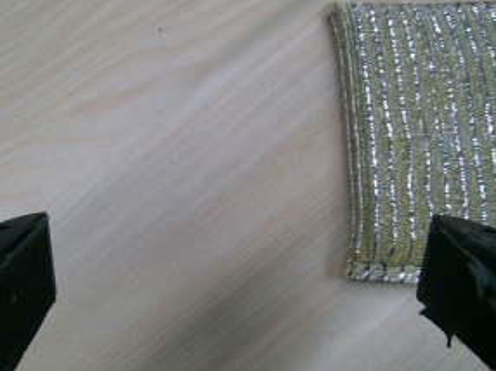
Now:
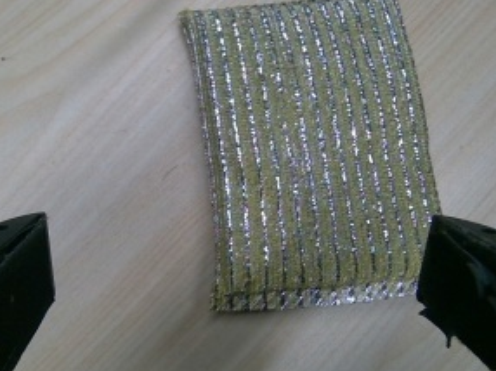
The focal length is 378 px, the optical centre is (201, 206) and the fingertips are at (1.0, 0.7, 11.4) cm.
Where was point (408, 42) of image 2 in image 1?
out of view
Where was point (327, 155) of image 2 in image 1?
[478, 139]
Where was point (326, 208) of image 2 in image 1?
[476, 189]
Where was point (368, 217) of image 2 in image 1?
out of view
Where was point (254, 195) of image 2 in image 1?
[401, 168]
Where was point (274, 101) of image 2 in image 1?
[426, 85]
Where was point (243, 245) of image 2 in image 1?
[390, 213]
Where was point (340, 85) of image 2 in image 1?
[493, 77]
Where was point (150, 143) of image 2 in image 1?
[293, 115]
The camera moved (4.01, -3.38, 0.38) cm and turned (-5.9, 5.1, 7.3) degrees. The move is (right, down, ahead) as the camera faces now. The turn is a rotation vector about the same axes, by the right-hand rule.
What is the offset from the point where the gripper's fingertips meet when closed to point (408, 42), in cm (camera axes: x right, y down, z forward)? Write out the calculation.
Match in image 1: out of view, so can't triangulate
Depth by eye ≈ 15.7 cm
Right of the camera = (x − centre x) × depth / focal length = (408 − 201) × 15.7 / 378 = 8.6 cm
Down from the camera = (y − centre y) × depth / focal length = (42 − 206) × 15.7 / 378 = -6.8 cm
Offset = (right, down, depth) − fingertips = (8.6, -6.8, 15.7) − (1.0, 0.7, 11.4) = (7.6, -7.5, 4.3) cm
Is that point where the fingertips would close? no
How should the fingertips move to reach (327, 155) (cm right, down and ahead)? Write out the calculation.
Match in image 1: (478, 139)
Lens distortion: small
Without the rotation = (478, 139) rotated by (5.9, -5.1, -7.3) degrees = (424, 71)
Parallax in x = 424 − 327 = 97 px
Pixels from centre = 424 − 201 = 223 px
Depth = (focal length × move right − pixels from centre × move ahead) / parallax = (378 × 4.01 − 223 × 0.38) / 97 = (1515.78 − 84.74) / 97 = 1431.04 / 97 = 14.8 cm
Right of the camera = (x − centre x) × depth / focal length = (327 − 201) × 14.8 / 378 = 4.9 cm
Down from the camera = (y − centre y) × depth / focal length = (155 − 206) × 14.8 / 378 = -2.0 cm
Offset = (right, down, depth) − fingertips = (4.9, -2.0, 14.8) − (1.0, 0.7, 11.4) = (3.9, -2.7, 3.4) cm
Is that point where the fingertips would close? no
